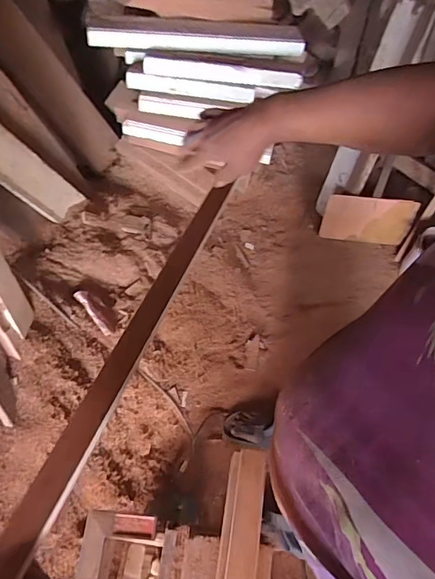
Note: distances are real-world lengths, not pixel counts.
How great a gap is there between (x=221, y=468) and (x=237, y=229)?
0.899m

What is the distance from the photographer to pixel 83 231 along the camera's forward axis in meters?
1.427

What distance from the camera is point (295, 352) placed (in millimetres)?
1574

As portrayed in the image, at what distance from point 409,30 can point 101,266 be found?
1183 millimetres

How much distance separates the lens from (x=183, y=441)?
4.479ft

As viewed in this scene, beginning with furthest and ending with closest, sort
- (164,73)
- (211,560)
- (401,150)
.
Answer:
(164,73)
(211,560)
(401,150)

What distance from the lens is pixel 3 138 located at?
120.1 centimetres

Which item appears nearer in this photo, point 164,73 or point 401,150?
point 401,150

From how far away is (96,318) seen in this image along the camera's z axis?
128.6cm

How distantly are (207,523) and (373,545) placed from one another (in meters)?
1.189

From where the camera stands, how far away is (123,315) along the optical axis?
1.339 meters

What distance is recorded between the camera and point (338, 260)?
67.68 inches

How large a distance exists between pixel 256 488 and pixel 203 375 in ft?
2.824

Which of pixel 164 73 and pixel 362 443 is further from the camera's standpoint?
pixel 164 73

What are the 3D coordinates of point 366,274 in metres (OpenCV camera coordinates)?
(0.597, -0.057, 1.688)

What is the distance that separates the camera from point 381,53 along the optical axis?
1.356m

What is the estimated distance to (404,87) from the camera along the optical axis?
45.9 centimetres

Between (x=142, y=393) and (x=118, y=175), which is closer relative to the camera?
(x=142, y=393)

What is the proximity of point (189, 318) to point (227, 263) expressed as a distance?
28.1cm

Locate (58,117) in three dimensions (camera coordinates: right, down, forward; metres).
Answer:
(-0.579, -0.625, 1.570)

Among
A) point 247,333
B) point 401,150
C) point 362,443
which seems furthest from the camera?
point 247,333

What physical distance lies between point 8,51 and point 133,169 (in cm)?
53.1

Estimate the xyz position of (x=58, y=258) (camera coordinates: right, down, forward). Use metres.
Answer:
(-0.503, -0.098, 1.342)
